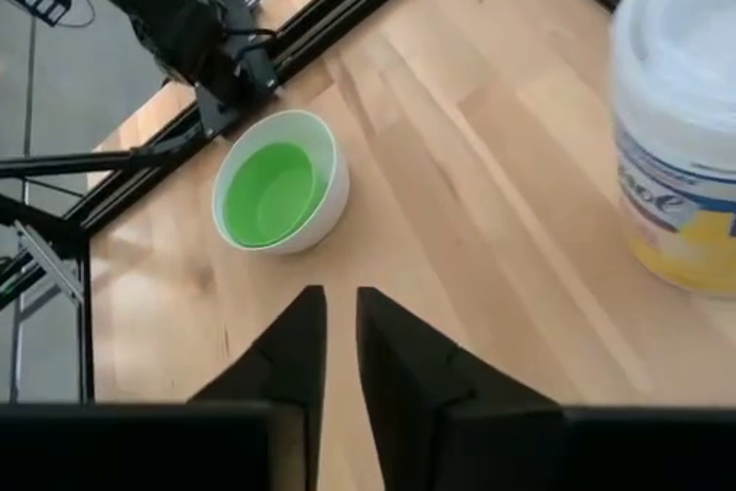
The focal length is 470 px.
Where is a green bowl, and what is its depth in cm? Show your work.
Position in the image: (275, 193)
Edge pixels: (229, 232), (309, 161)
Apparent span = √((309 - 229)² + (232 - 161)²) = 107 px
True span ≈ 11.9 cm
Distance = focal length · true span / apparent span = 470 · 11.9 / 107 = 52.3 cm
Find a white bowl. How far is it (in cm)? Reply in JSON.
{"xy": [297, 128], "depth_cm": 51.7}
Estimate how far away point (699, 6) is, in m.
0.178
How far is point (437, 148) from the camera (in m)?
0.457
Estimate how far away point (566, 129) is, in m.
0.393
